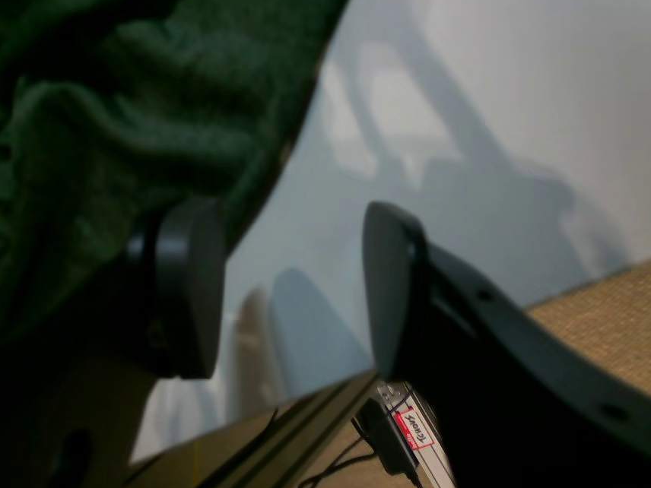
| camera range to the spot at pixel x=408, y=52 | 0.112 m |
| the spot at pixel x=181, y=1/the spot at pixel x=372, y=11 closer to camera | The spot at pixel x=372, y=11 |
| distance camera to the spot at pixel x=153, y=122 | 0.141 m |
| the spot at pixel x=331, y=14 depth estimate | 0.121 m |
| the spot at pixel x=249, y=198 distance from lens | 0.137 m |
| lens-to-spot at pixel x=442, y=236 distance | 0.111 m |
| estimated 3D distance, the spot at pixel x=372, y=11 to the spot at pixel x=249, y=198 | 0.065 m |
